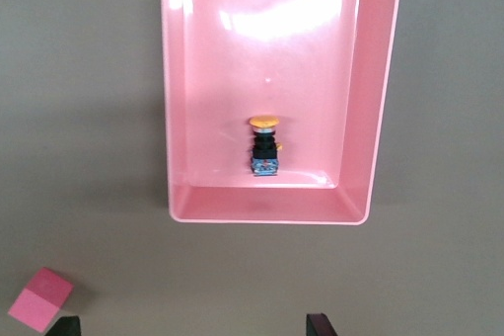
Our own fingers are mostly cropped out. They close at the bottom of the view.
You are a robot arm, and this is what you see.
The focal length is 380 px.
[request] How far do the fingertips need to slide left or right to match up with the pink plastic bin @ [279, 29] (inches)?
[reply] Right 3.6in.
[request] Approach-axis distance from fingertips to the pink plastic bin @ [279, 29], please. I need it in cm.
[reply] Roughly 35.0cm.
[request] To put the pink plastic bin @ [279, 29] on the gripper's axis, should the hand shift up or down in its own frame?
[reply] Up.
